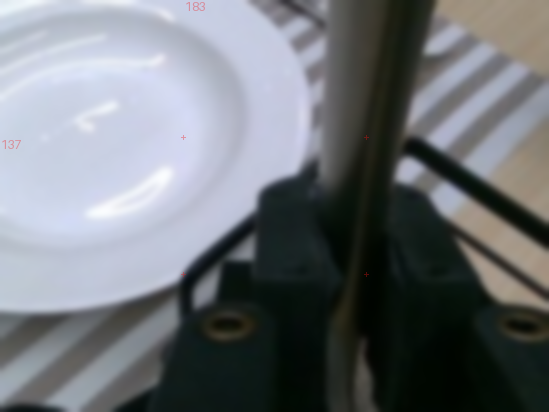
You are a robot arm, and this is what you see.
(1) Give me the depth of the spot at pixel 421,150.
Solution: 5.9 inches
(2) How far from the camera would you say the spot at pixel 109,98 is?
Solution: 12.6 inches
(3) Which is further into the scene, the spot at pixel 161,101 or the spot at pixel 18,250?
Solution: the spot at pixel 161,101
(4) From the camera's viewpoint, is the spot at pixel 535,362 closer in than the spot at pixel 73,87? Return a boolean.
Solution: true
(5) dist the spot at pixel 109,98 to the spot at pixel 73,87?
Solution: 0.8 inches
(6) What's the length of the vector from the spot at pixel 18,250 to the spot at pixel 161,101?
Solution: 4.3 inches
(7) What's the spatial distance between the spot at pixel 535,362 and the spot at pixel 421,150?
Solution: 3.6 inches
